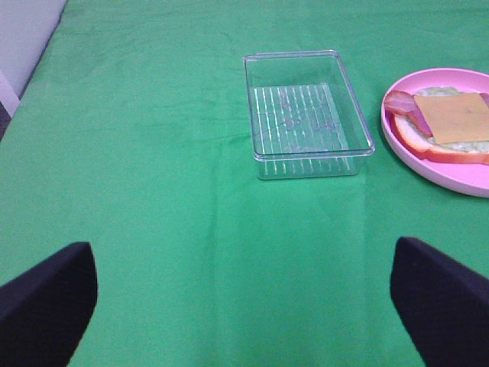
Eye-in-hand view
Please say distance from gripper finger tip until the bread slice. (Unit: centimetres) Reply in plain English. approx 39.6 cm
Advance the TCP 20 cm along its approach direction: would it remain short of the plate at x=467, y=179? Yes
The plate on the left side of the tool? No
